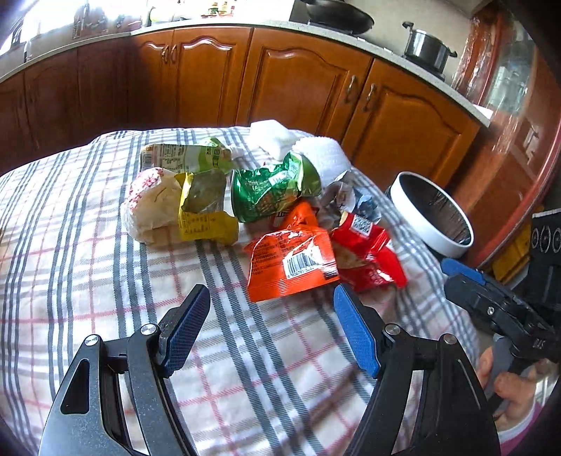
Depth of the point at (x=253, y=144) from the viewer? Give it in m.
0.336

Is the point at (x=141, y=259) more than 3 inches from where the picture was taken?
Yes

